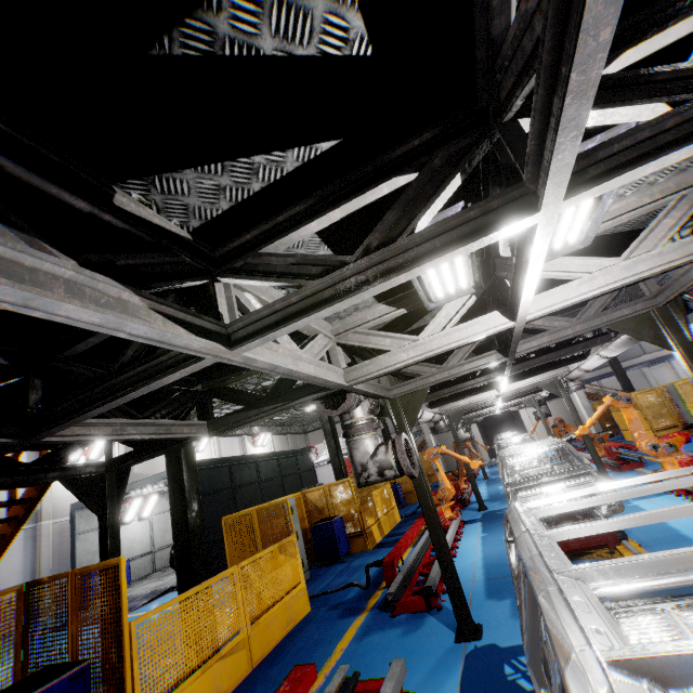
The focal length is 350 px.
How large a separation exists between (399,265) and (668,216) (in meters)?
3.07

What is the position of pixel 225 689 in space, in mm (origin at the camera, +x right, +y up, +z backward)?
(-1772, -5030, -5086)

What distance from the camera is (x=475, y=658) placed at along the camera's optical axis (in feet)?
13.9

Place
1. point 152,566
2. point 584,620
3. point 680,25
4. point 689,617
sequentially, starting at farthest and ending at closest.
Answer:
point 152,566, point 689,617, point 680,25, point 584,620

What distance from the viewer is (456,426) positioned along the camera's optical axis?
42.2 feet

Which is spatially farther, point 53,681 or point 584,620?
point 53,681

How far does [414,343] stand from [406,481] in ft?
54.8

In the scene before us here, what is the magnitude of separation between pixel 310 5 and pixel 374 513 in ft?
43.6

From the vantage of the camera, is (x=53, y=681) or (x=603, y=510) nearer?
(x=53, y=681)

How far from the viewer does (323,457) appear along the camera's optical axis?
2947 centimetres

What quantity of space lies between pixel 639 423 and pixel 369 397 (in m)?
7.91

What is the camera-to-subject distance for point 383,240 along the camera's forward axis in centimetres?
203

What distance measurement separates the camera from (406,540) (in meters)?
8.20

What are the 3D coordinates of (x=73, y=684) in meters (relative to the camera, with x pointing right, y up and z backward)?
(-3.22, -3.98, -4.08)

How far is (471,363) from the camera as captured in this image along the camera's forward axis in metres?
5.51

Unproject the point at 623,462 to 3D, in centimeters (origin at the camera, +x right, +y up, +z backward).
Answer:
(984, -414, -1232)

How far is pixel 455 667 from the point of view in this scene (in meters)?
4.17

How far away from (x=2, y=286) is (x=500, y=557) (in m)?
8.81

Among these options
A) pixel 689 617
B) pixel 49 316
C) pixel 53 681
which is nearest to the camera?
pixel 49 316

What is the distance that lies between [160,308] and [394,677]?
14.4ft

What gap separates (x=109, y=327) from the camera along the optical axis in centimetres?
161

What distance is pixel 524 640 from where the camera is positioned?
1.88m

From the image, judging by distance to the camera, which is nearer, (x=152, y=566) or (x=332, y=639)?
(x=332, y=639)
